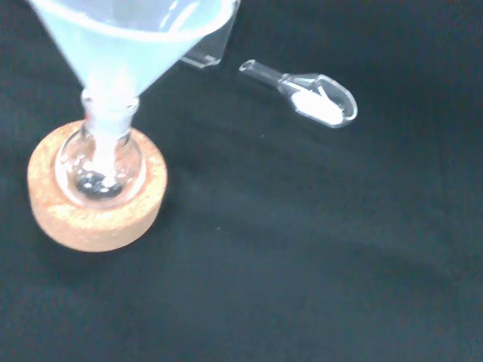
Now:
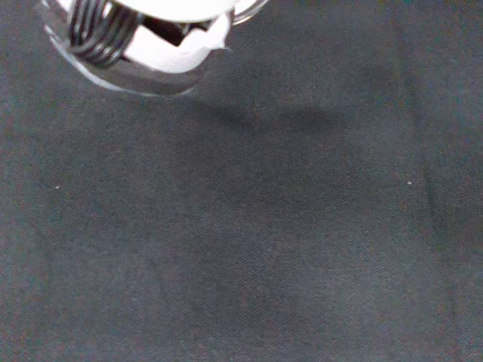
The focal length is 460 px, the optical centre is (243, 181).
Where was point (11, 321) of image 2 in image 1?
[302, 223]
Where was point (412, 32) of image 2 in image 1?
[445, 145]
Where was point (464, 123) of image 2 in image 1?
[463, 190]
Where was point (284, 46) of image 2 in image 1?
[392, 138]
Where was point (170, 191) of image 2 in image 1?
[351, 189]
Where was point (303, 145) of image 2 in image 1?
[400, 184]
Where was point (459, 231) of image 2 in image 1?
[458, 232]
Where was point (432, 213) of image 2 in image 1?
[449, 223]
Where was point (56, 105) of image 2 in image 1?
[303, 142]
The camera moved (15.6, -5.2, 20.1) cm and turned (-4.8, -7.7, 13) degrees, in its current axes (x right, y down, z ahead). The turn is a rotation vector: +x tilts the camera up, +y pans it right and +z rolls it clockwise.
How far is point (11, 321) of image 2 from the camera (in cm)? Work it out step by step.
In image 1: (302, 223)
Lens distortion: small
Corrected for the turn = (302, 223) rotated by (4.8, 7.7, -13) degrees = (369, 163)
Parallax in x = 369 - 11 = 358 px
Pixels from centre = 369 - 243 = 126 px
Depth = (focal length × move right - pixels from centre × move ahead) / parallax = (460 × 15.6 - 126 × 20.1) / 358 = (7176 - 2532.6) / 358 = 4643.4 / 358 = 13.0 cm
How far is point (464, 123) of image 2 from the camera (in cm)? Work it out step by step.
In image 1: (463, 190)
Lens distortion: small
Corrected for the turn = (463, 190) rotated by (4.8, 7.7, -13) degrees = (537, 89)
Parallax in x = 537 - 464 = 73 px
Pixels from centre = 537 - 243 = 294 px
Depth = (focal length × move right - pixels from centre × move ahead) / parallax = (460 × 15.6 - 294 × 20.1) / 73 = (7176 - 5909.4) / 73 = 1266.6 / 73 = 17.4 cm
